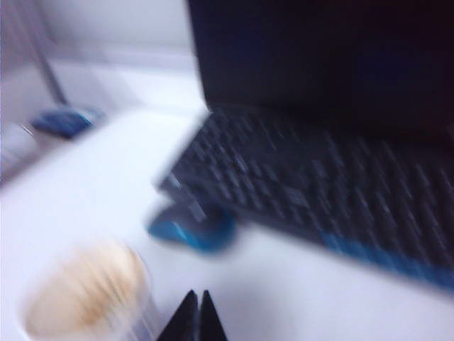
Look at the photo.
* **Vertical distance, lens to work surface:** 0.26m
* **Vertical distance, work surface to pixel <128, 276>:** 0.08m
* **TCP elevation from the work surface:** 0.17m
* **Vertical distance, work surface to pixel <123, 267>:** 0.08m
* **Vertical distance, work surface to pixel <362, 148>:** 0.05m
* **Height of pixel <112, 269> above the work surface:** 0.08m
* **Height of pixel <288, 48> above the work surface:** 0.15m
